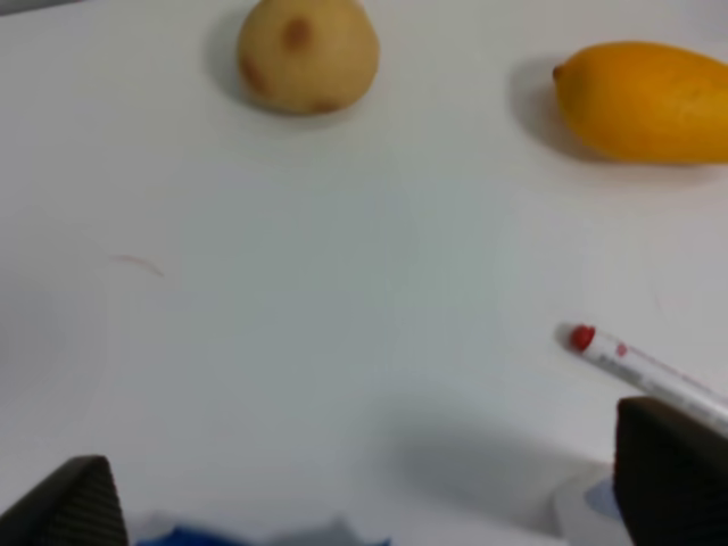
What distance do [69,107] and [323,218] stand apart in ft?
0.48

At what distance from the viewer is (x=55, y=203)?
351 mm

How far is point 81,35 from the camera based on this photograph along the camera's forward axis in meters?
0.38

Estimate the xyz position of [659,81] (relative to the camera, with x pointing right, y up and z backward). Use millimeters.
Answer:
(147, 93, -346)

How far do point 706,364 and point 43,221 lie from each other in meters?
0.35

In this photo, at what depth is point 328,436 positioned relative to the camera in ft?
1.11

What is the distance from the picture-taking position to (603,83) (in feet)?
1.15

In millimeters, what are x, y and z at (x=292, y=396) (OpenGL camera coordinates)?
(-34, -63, -340)

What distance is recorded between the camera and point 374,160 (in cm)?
37.1

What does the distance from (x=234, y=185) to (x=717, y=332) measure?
0.885 ft

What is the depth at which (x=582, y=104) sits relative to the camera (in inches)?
13.99

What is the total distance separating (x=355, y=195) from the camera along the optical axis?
1.201 feet

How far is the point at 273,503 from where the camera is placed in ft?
1.09

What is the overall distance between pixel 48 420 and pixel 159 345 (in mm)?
61

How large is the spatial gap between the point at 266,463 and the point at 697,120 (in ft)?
0.90

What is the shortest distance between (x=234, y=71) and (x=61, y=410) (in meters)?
0.20

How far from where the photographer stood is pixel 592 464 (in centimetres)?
35.2

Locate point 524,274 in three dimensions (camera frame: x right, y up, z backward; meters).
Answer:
(0.087, -0.003, -0.371)
